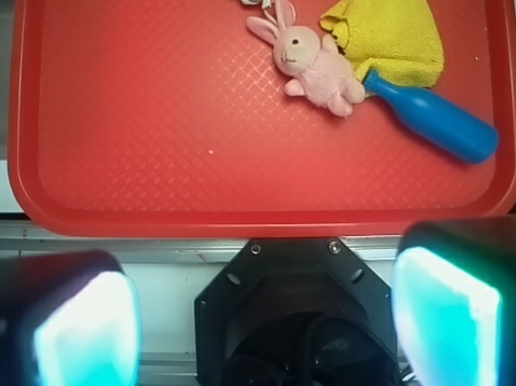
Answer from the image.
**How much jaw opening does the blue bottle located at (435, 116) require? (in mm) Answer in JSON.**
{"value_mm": 33}

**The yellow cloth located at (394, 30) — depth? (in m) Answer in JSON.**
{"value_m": 0.27}

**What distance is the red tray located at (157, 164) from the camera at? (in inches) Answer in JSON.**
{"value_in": 11}

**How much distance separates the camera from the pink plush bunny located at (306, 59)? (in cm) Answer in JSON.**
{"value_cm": 25}

